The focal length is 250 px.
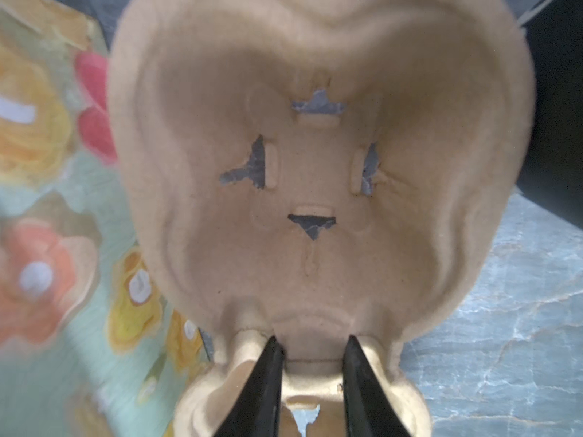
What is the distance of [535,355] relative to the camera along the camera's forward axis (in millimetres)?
133

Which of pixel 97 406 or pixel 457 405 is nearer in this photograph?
pixel 97 406

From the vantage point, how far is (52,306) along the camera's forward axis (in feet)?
0.264

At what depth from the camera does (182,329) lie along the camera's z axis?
13.6cm

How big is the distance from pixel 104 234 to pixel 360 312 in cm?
9.8

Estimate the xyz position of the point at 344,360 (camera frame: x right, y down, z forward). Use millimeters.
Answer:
(18, 45, 83)

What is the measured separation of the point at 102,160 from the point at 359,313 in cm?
11.0

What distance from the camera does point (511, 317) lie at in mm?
127

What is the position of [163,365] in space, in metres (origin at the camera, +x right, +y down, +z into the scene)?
(-0.059, 0.063, 0.121)

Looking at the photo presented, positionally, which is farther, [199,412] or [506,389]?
[506,389]

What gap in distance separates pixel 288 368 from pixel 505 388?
0.154 m

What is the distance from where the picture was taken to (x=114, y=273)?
0.331ft

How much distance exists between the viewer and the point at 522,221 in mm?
109

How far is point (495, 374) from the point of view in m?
0.141

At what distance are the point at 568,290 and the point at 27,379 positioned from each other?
219 mm

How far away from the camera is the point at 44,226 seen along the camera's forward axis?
0.262 ft

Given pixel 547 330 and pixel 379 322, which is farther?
pixel 547 330

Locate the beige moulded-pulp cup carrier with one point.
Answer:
(317, 265)
